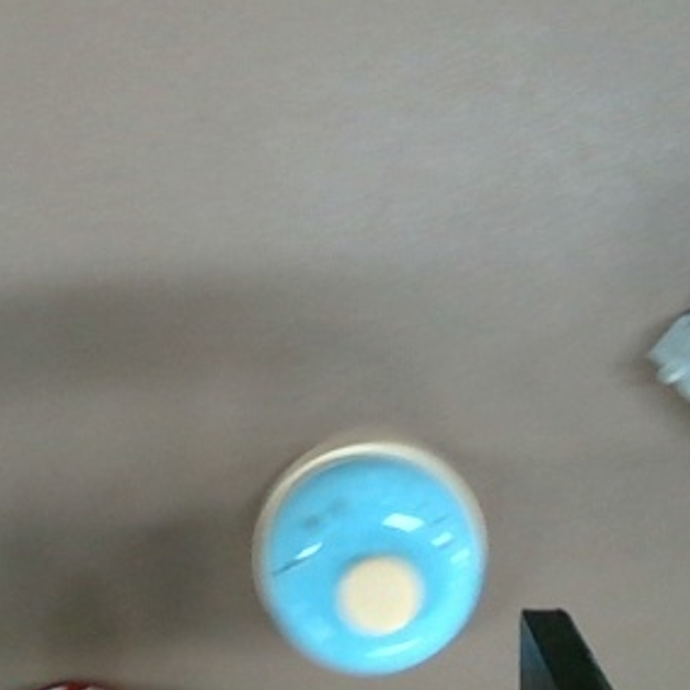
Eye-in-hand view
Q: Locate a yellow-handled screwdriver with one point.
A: There isn't a yellow-handled screwdriver in this view.
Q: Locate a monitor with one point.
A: This image doesn't seem to have a monitor in it.
Q: Point to a blue bell, then give the depth in centimetres.
A: (369, 560), 23.5cm
